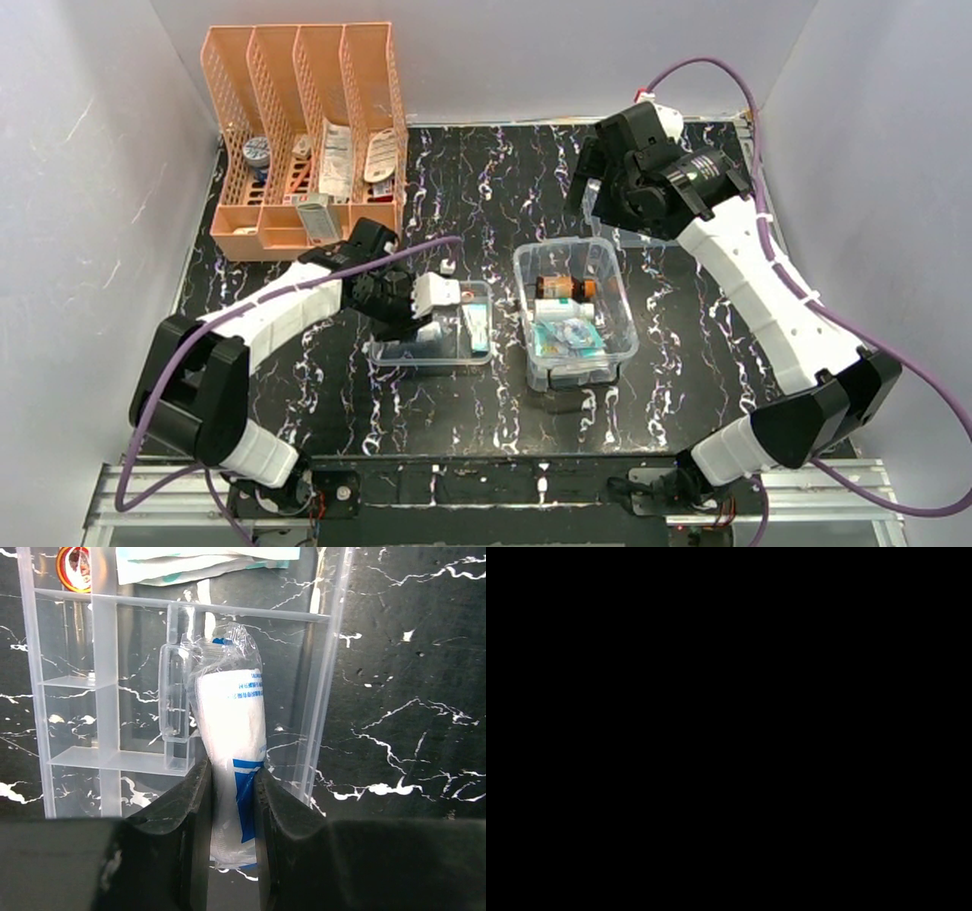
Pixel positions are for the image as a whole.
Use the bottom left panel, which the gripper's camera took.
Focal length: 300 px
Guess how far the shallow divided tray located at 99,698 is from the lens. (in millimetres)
170
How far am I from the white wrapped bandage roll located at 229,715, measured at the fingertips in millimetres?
34
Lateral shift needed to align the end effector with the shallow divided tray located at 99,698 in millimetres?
left 77
